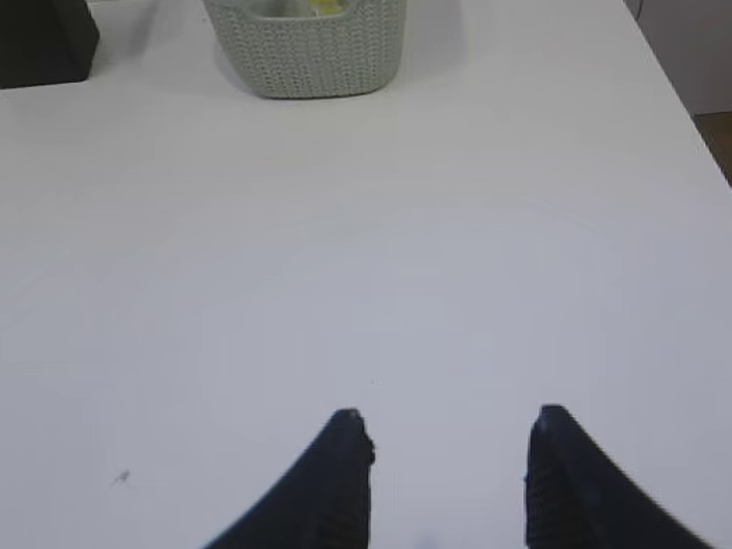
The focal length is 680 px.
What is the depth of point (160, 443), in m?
0.37
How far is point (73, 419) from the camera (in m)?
0.38
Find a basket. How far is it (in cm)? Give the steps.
Location: (294, 51)
Endpoints: (217, 35), (402, 35)
Apparent size = 402 - 217 = 185 px
True size ≈ 13.8 cm
Depth = focal length × true size / apparent size = 680 × 13.8 / 185 = 50.7 cm
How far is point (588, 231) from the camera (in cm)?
46.0
